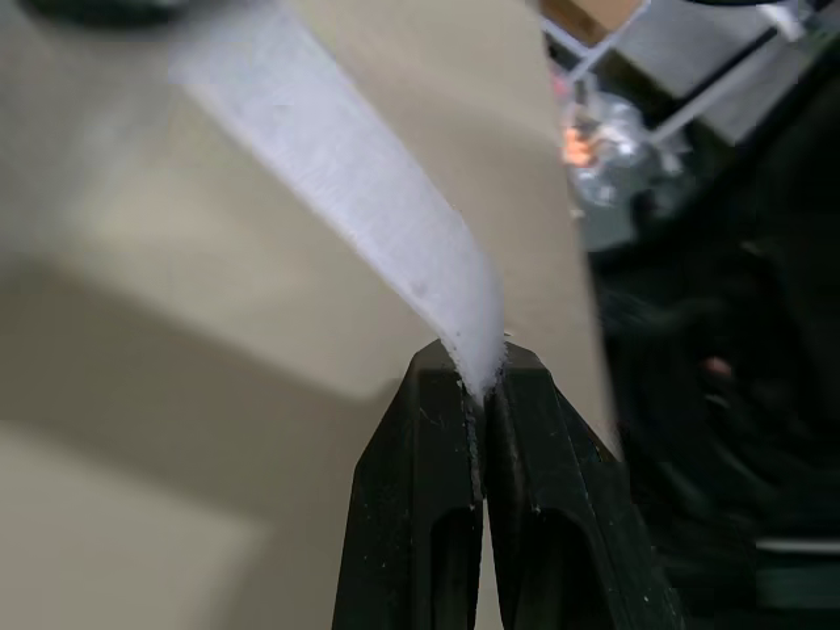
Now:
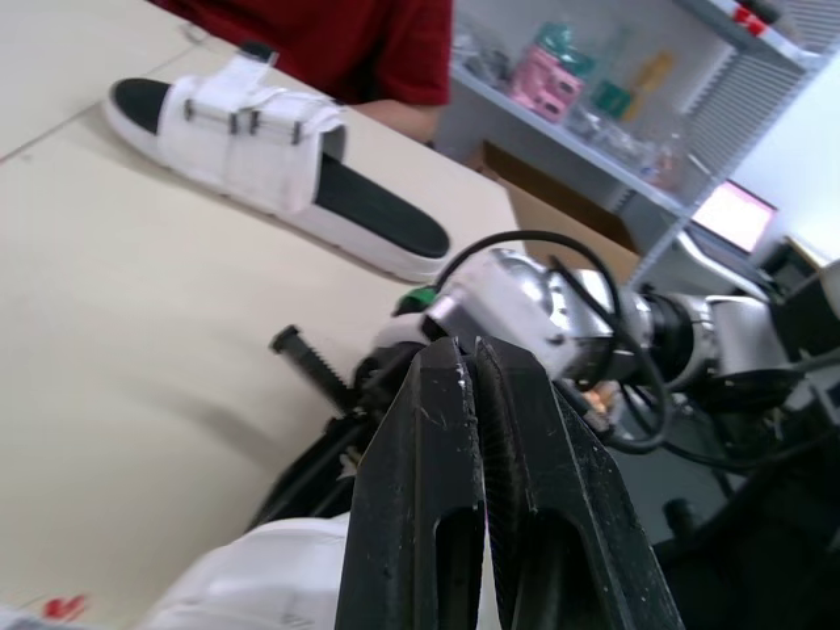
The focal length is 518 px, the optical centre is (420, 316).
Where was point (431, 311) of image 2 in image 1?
out of view
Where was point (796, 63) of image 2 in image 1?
out of view
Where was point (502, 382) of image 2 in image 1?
on the gripper
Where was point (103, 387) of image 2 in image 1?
out of view
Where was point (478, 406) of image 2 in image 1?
on the gripper
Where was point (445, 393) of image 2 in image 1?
on the gripper
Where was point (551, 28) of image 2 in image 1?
out of view
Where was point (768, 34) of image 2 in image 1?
out of view
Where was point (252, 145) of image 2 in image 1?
out of view
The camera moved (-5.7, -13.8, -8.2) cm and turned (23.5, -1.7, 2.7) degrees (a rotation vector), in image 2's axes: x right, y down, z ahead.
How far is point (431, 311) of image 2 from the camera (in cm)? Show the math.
In image 1: out of view, so can't triangulate
Depth ≈ 17.6 cm
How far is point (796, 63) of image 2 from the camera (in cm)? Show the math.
In image 1: out of view, so can't triangulate
Depth ≈ 121.3 cm
